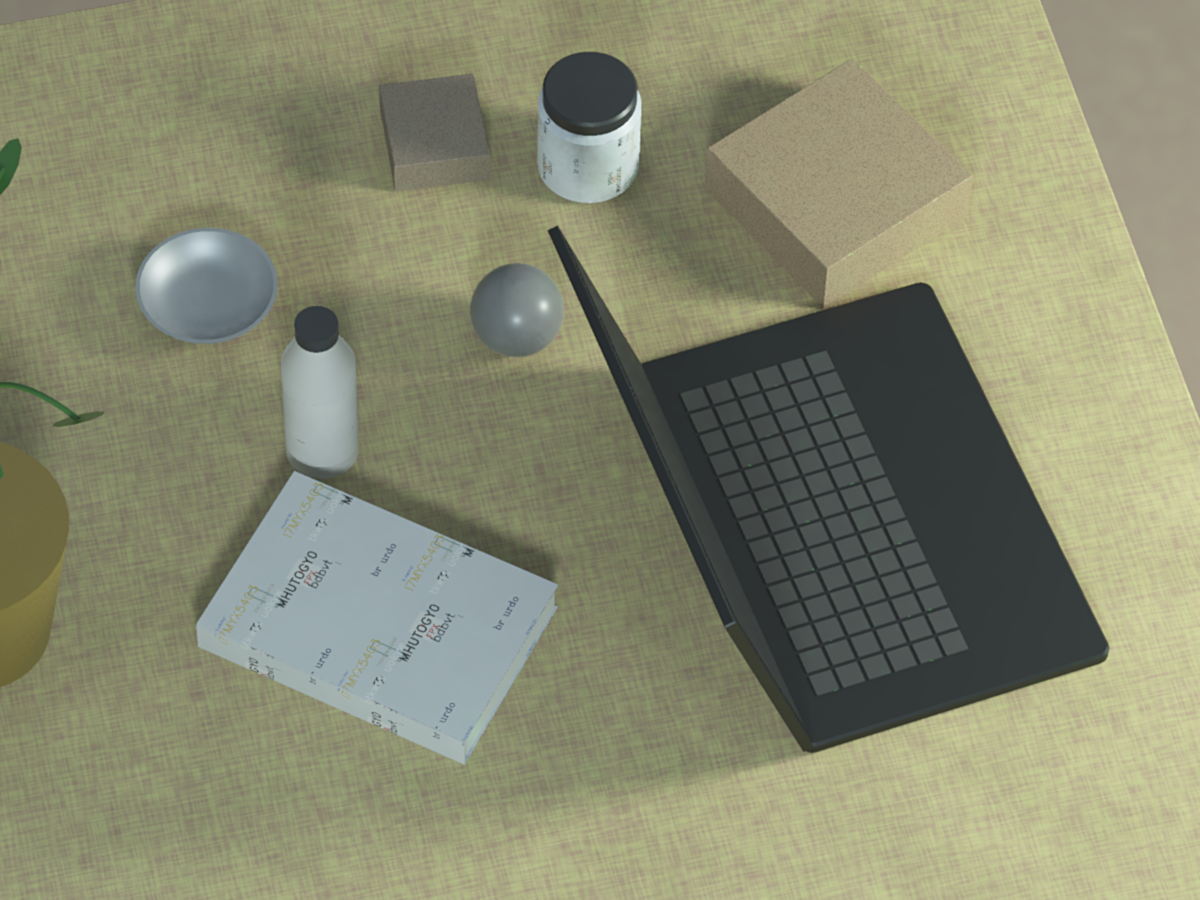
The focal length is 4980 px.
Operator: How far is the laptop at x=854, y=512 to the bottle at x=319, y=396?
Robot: I get 1.3 feet.
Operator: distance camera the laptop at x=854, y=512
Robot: 11.3 feet from the camera.
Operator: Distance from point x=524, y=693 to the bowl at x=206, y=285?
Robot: Around 1.3 feet.
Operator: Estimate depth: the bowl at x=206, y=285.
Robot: Estimated at 11.7 feet.
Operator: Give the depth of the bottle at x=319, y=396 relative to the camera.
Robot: Looks like 11.1 feet.
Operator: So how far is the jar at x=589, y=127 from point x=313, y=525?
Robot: About 1.2 feet apart.
